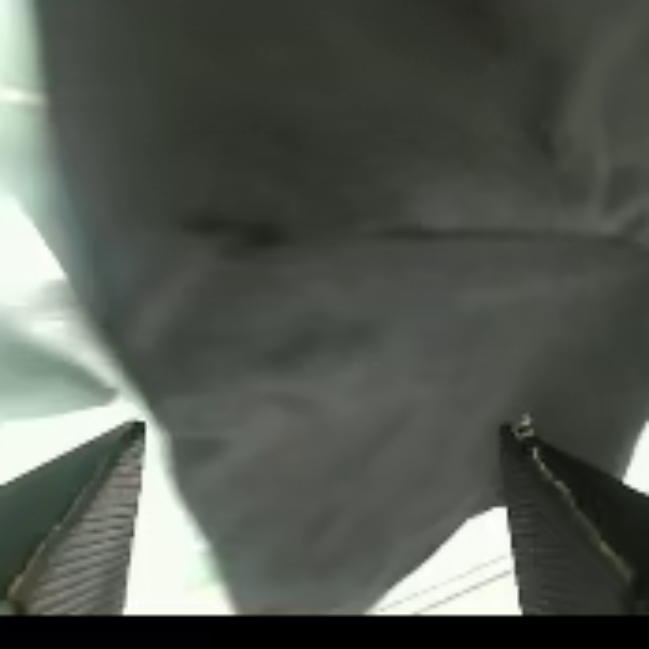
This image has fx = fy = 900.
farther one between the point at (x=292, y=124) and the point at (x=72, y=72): point at (x=292, y=124)
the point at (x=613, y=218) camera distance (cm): 25
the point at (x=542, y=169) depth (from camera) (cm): 22
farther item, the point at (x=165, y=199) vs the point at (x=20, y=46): point at (x=165, y=199)
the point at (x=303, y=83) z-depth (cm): 16
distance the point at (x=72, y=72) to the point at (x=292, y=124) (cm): 4
